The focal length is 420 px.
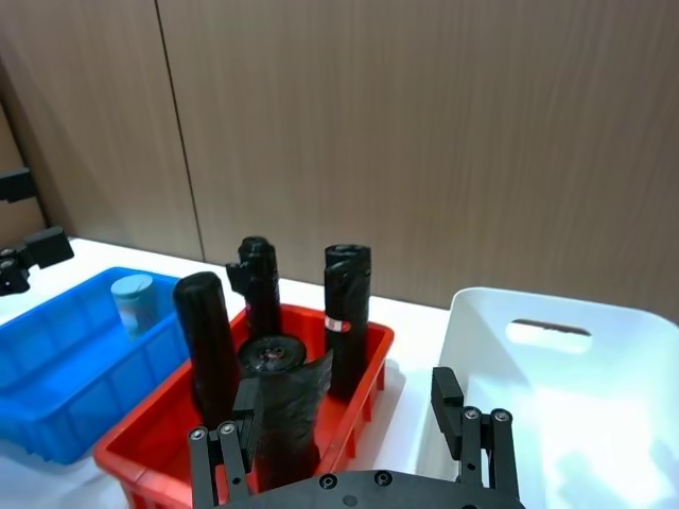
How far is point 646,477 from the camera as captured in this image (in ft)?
1.17

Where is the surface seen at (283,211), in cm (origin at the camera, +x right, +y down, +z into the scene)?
(-8.3, -6.7, 64.5)

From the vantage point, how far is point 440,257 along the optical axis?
57.6 cm

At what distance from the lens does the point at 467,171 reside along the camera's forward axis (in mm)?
513

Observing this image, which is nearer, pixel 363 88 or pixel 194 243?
pixel 363 88

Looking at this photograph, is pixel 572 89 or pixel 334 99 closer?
pixel 572 89

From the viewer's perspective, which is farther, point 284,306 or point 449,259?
point 449,259

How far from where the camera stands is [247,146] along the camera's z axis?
2.038 feet

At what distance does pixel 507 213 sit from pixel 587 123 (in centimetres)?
12.9

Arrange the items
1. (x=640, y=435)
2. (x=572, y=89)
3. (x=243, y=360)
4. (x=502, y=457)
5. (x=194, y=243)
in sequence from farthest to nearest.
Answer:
(x=194, y=243)
(x=572, y=89)
(x=640, y=435)
(x=243, y=360)
(x=502, y=457)

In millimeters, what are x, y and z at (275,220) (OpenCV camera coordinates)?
(-98, -55, 658)

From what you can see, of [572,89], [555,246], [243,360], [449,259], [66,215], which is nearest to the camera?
[243,360]

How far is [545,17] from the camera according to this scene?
41.9cm

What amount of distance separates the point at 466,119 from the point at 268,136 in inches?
10.77

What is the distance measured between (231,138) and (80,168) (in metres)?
0.36

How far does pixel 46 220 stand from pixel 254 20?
2.122 ft

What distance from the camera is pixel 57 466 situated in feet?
1.27

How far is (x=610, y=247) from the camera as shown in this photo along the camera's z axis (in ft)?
1.59

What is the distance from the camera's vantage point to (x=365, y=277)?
40.4cm

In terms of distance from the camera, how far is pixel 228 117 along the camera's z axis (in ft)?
2.01

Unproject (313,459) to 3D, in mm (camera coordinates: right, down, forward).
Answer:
(-18, 152, 310)

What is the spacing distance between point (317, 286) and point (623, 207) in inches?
16.69

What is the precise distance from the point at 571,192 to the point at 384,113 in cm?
23.9
